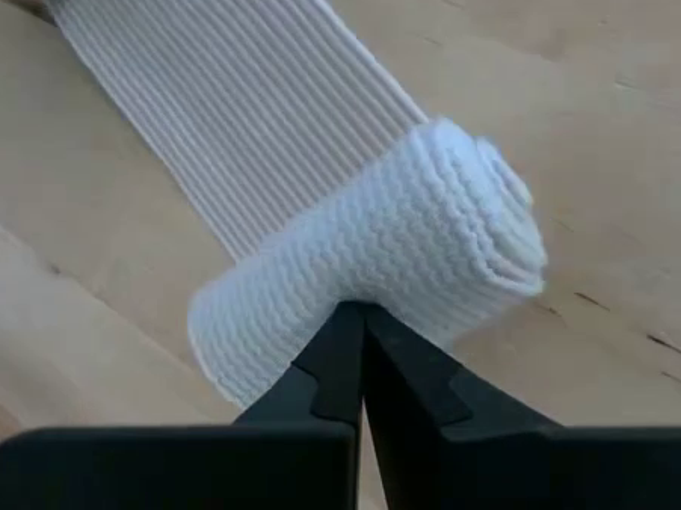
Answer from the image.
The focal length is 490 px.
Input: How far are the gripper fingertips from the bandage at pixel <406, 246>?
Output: Around 20 millimeters.
